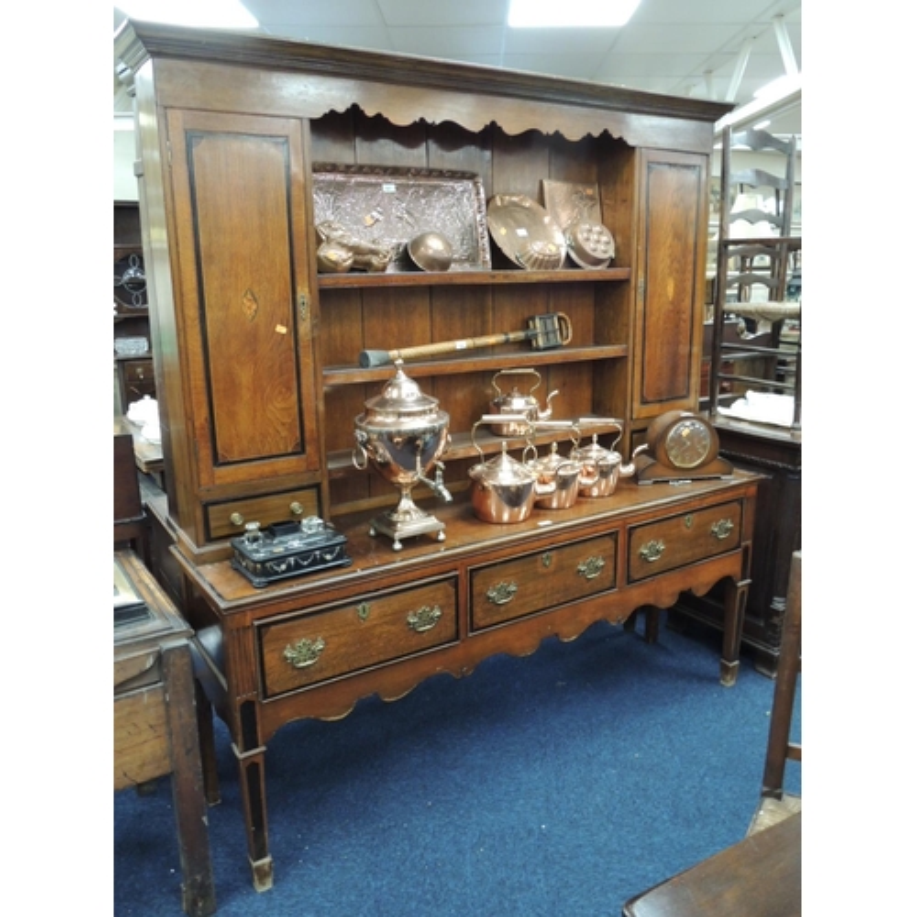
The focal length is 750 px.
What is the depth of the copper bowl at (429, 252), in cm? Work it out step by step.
Edges: (406, 251), (452, 251)
Physical size: about 13.3 cm
Size in the image = 452 - 406 = 46 px
Distance from the camera = focal length * physical size / size in the image = 750 * 13.3 / 46 = 216.8 cm
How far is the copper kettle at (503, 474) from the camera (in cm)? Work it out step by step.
Edges: (516, 416), (516, 523)
Physical size: about 30.5 cm
Size in the image = 523 - 416 = 107 px
Distance from the camera = focal length * physical size / size in the image = 750 * 30.5 / 107 = 213.8 cm
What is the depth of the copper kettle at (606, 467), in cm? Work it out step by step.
Edges: (593, 433), (611, 495)
Physical size: about 20.2 cm
Size in the image = sqrt((611 - 593)^2 + (495 - 433)^2) = 65 px
Distance from the camera = focal length * physical size / size in the image = 750 * 20.2 / 65 = 233.1 cm
